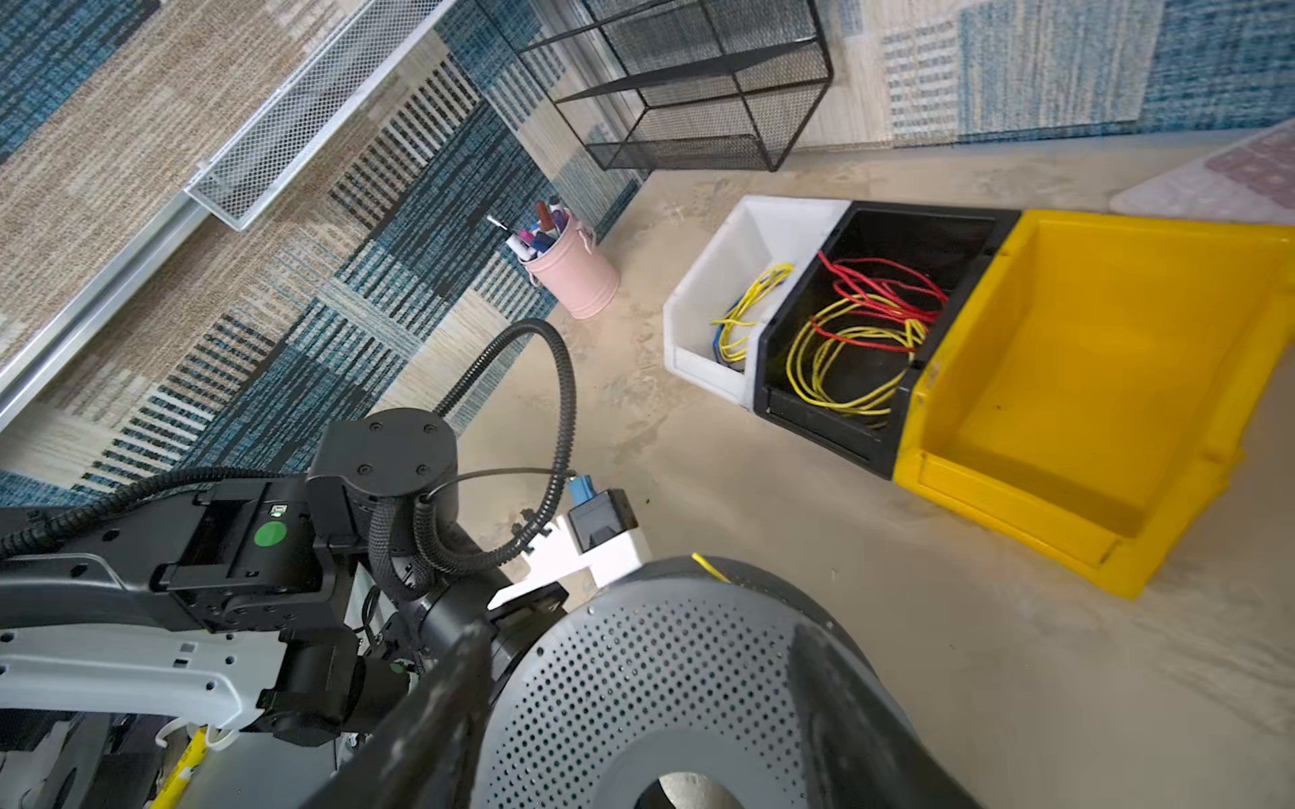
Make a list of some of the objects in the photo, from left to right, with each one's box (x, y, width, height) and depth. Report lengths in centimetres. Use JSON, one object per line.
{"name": "pink metal bucket", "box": [523, 218, 96, 102], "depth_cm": 61.4}
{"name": "white plastic bin", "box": [663, 196, 187, 213], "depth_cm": 48.5}
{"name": "yellow cable", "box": [711, 263, 84, 101], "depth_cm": 47.6}
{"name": "black plastic bin", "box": [753, 202, 267, 277], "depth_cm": 33.4}
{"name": "yellow cable", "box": [786, 294, 141, 123], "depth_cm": 39.7}
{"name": "red cable", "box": [809, 251, 139, 103], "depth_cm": 34.4}
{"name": "yellow plastic bin", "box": [894, 211, 401, 387], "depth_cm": 29.4}

